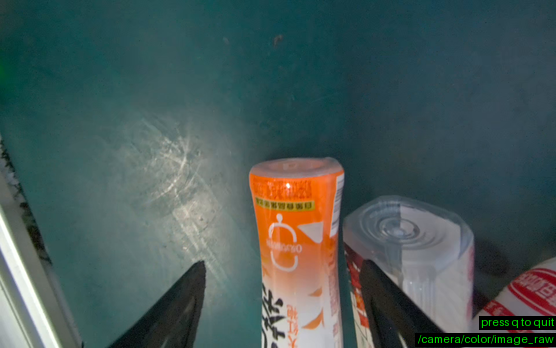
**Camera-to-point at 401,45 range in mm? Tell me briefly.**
Estimated at 152mm.

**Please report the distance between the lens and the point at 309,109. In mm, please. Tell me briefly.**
Approximately 151mm.

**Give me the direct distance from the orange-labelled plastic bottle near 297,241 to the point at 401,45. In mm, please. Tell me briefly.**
Looks like 158mm.

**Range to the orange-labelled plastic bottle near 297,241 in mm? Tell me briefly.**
103mm from the camera.

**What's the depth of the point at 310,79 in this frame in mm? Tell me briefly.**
It's about 148mm away.

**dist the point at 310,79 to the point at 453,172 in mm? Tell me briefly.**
About 146mm apart.

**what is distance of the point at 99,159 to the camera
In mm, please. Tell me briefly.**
141mm or so.

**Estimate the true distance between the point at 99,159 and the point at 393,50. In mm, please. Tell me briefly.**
Close to 234mm.

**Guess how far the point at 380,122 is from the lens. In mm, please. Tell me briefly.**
Depth: 157mm.

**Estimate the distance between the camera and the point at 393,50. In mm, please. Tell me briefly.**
Close to 152mm.

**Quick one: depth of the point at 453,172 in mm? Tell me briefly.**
That's 169mm.

